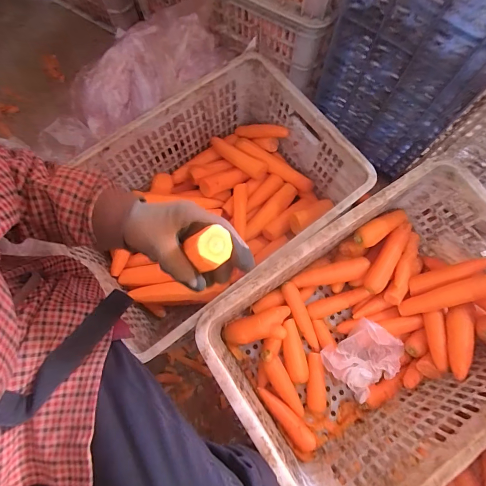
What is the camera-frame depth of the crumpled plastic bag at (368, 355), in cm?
63.7
